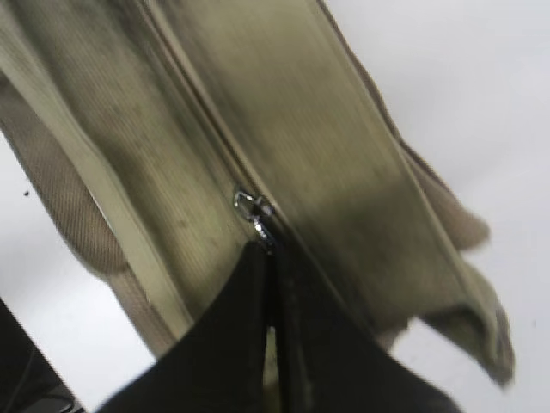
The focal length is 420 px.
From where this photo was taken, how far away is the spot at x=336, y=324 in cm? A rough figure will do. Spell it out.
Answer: Eight centimetres
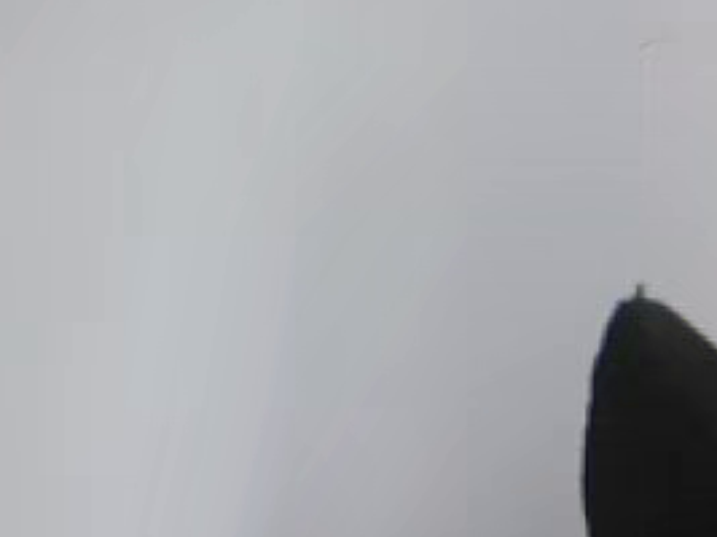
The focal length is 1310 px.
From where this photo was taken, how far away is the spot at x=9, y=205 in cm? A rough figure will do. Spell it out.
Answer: Thirty-five centimetres
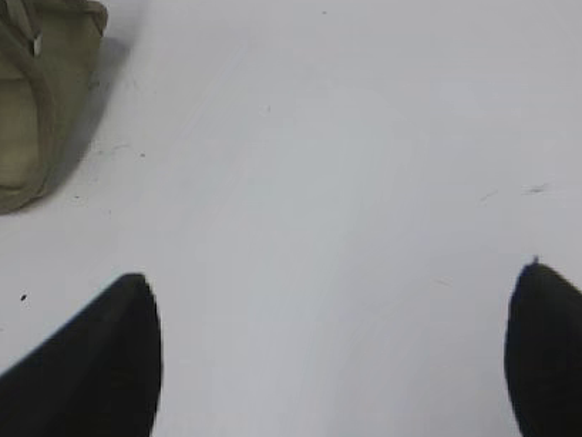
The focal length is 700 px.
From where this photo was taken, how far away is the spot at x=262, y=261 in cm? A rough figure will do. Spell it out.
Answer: Thirty-nine centimetres
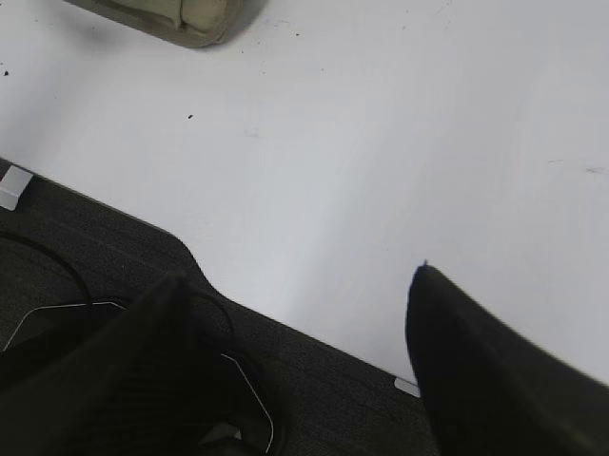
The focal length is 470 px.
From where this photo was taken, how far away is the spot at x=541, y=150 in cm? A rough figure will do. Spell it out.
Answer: Thirty-four centimetres
